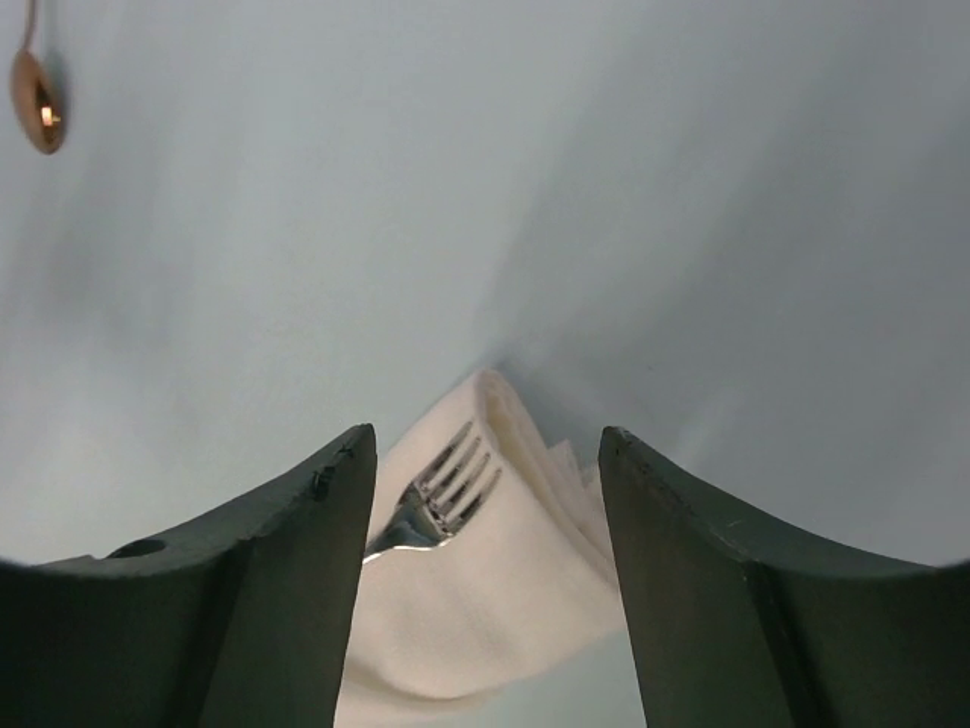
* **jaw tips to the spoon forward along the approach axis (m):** 0.246
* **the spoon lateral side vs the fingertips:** left
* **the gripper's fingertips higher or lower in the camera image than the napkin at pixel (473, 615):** higher
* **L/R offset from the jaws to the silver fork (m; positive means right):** -0.022
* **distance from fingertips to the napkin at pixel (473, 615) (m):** 0.094
